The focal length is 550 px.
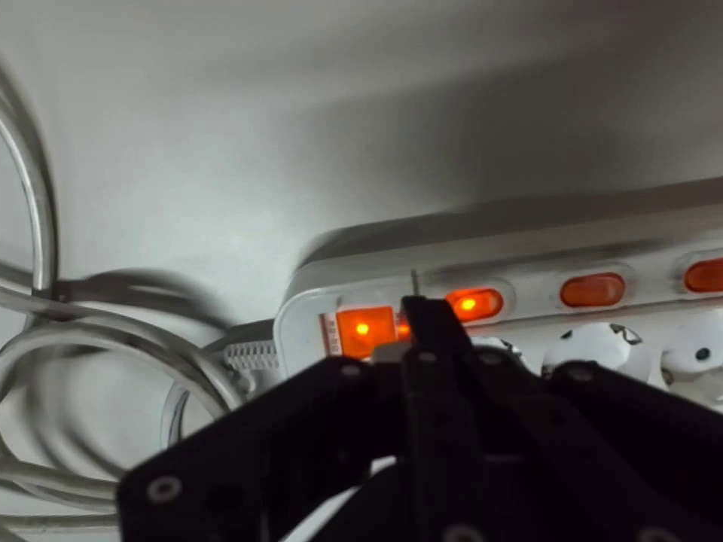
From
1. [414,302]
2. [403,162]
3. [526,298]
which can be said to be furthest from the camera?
[403,162]

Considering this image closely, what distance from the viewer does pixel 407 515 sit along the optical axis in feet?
0.272

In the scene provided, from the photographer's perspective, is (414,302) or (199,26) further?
(199,26)

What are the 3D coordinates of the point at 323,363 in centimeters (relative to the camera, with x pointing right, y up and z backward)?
(-0.9, -2.1, -12.3)

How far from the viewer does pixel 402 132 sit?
0.222m

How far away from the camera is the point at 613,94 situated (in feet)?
0.711

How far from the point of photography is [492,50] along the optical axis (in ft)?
0.693

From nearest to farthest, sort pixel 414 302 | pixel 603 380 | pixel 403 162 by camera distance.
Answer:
pixel 603 380, pixel 414 302, pixel 403 162

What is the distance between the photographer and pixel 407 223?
0.234 m

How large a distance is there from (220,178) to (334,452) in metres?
0.142

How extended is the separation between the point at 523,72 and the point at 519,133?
2.3cm

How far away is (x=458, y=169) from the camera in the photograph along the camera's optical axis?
0.227 m

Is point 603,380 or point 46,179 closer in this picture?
point 603,380

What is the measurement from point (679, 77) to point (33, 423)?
12.85 inches

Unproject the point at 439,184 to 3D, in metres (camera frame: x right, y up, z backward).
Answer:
(0.032, 0.035, -0.229)

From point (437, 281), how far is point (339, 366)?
0.294 ft

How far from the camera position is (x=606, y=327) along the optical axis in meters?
0.210

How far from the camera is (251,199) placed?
9.13 inches

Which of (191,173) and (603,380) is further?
(191,173)

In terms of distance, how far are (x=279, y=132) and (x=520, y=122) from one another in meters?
0.095

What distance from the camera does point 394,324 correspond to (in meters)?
0.208

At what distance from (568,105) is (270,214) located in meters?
0.126

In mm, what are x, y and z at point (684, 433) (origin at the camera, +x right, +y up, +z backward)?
(59, -30, -105)
